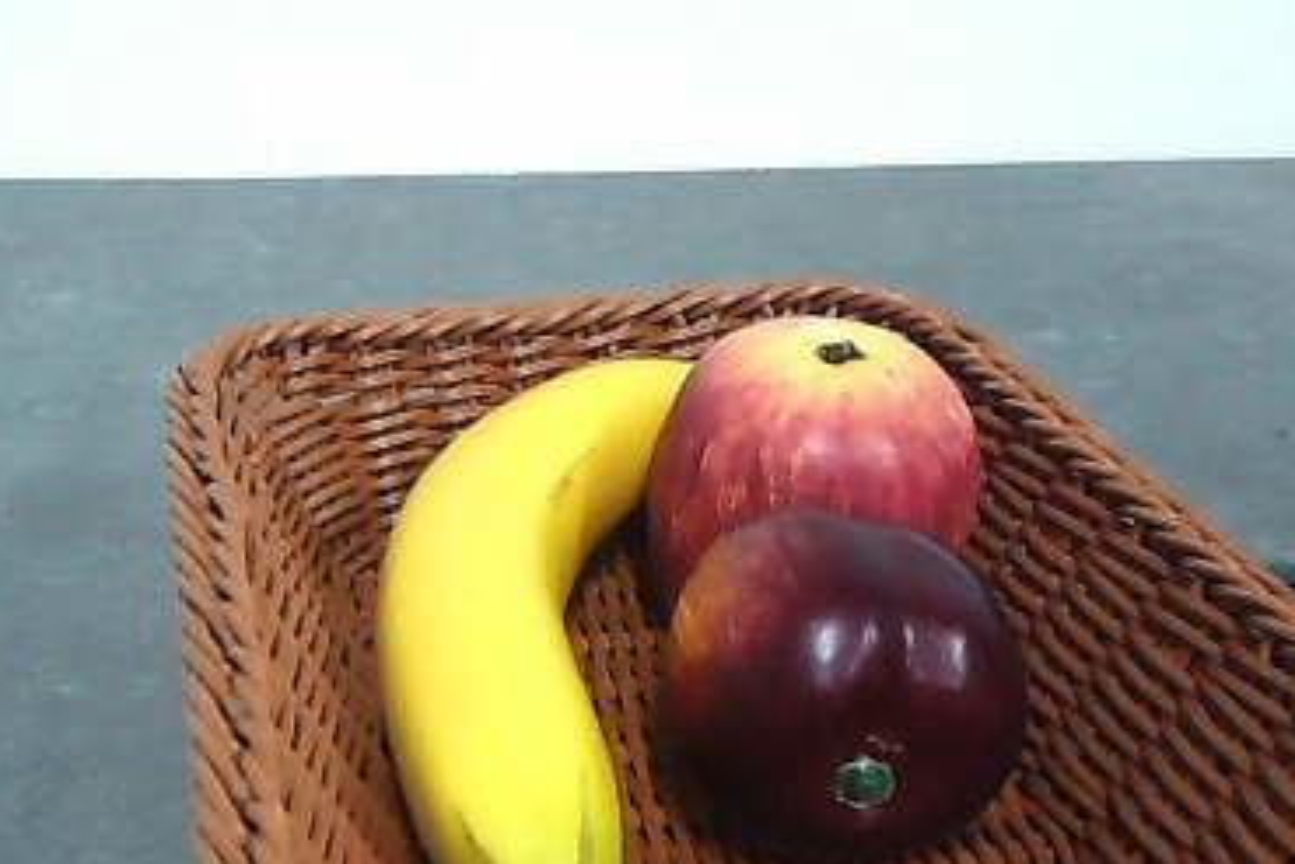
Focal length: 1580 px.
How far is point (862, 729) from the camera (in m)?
0.270
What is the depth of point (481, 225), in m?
0.639
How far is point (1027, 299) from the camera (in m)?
0.568
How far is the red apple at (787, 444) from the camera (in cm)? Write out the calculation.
True span: about 6.5 cm
Endpoints: (651, 466), (969, 416)
Span in pixels = sqrt((969 - 651)^2 + (466 - 416)^2) = 322 px
Depth = focal length * true span / span in pixels = 1580 * 6.5 / 322 = 31.9 cm
